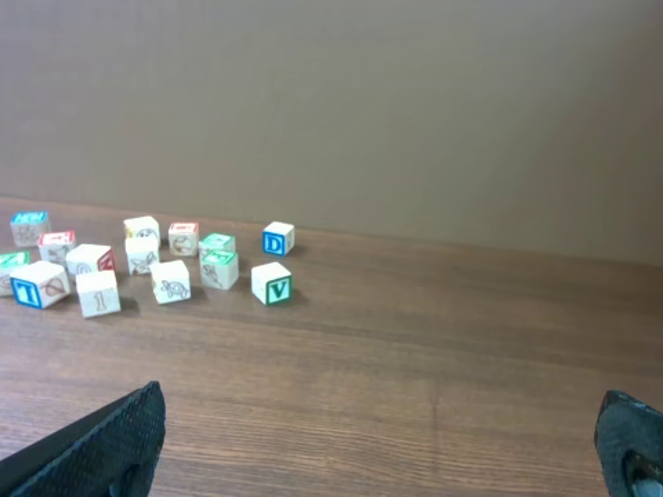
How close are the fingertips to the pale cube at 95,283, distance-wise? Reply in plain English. The straight-line distance between the gripper tips and the pale cube at 95,283 is 396 millimetres.
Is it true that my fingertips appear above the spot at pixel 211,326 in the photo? No.
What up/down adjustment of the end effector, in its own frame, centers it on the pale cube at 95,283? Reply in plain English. The up/down move of the end effector in its own frame that lines it up with the pale cube at 95,283 is 124 millimetres down.
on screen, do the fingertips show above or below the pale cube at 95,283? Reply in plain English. In the picture, the fingertips are below the pale cube at 95,283.
